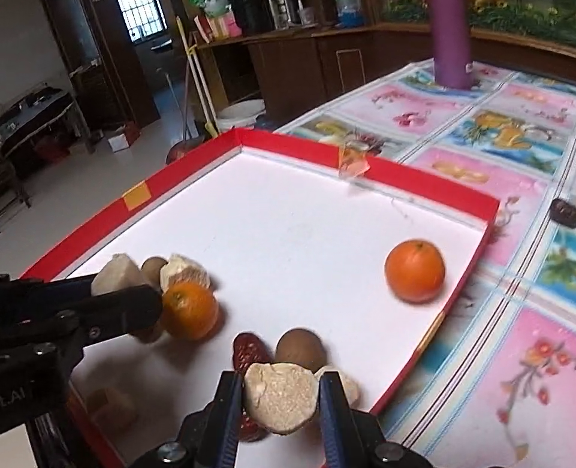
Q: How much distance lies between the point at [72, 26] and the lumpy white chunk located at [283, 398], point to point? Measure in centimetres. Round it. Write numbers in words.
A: Four hundred ninety-two centimetres.
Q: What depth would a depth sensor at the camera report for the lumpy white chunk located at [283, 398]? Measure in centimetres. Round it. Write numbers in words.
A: Eleven centimetres.
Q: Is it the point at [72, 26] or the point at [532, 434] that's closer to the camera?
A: The point at [532, 434].
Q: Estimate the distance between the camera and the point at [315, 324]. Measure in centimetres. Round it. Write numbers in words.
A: Nineteen centimetres.
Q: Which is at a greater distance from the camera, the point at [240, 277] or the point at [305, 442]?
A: The point at [240, 277].
